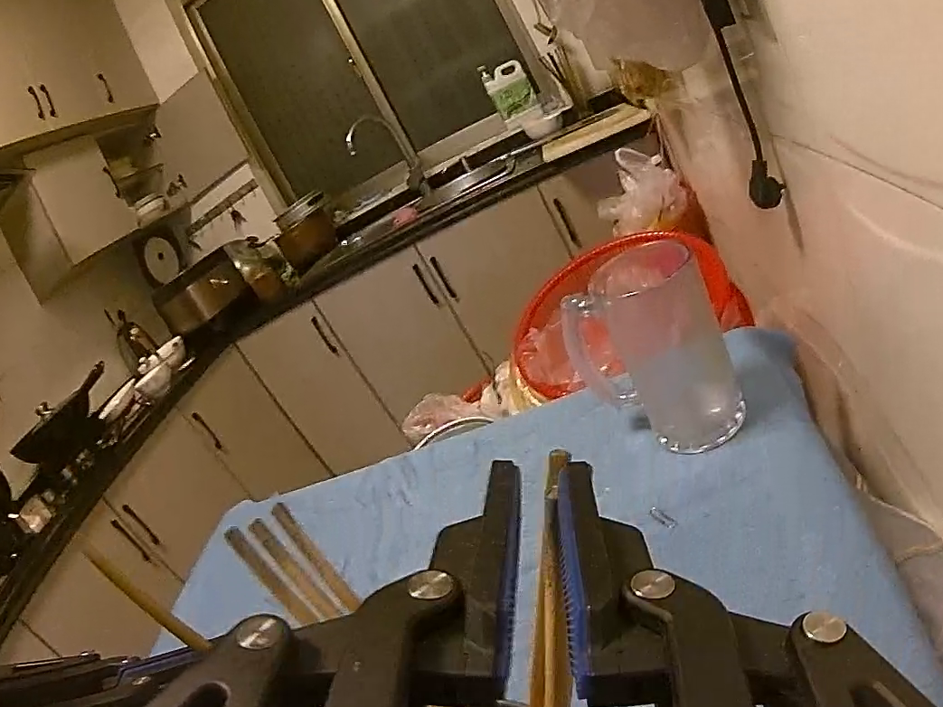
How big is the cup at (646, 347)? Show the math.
Actual size ≈ 16.4 cm
Edges: (615, 256), (682, 452)
Size in the image = √((682 − 615)² + (452 − 256)²) = 207 px
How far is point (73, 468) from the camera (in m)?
1.036
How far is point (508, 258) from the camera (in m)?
1.480
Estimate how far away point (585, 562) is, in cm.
8.8
